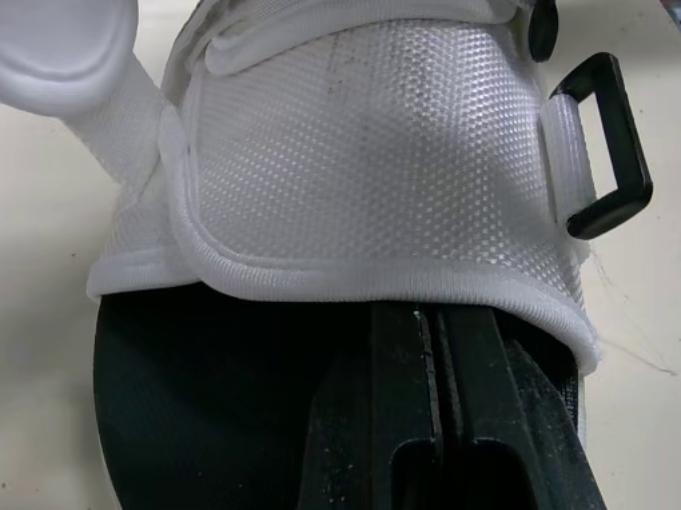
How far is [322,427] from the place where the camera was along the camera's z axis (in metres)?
0.06

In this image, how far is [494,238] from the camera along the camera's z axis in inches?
3.02

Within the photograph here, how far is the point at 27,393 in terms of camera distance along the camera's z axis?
113 millimetres

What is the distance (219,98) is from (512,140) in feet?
0.19

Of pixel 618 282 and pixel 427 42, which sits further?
pixel 618 282

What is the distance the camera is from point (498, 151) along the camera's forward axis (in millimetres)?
85

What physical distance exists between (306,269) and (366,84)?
34mm

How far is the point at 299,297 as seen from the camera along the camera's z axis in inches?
2.99

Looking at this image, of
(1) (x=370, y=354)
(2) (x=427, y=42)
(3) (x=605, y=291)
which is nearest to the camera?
(1) (x=370, y=354)

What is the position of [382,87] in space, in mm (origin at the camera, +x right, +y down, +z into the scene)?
(7, -28, 87)

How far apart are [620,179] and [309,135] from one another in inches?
1.99

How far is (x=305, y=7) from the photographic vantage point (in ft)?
0.32

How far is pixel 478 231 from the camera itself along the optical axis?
0.250 feet

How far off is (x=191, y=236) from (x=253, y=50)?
0.04 m

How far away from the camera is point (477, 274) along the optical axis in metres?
0.07

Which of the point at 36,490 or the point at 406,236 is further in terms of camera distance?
the point at 36,490

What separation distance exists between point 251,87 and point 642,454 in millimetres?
101

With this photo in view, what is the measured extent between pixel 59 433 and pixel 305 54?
0.09 meters

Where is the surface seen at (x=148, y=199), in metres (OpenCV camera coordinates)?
(-0.037, -0.011, 0.105)

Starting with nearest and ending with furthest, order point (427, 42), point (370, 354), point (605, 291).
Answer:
point (370, 354) → point (427, 42) → point (605, 291)

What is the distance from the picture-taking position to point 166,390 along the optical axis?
0.10 meters

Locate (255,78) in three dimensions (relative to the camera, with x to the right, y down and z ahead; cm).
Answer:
(-1.6, -3.4, 10.3)

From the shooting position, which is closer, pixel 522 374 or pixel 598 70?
pixel 522 374
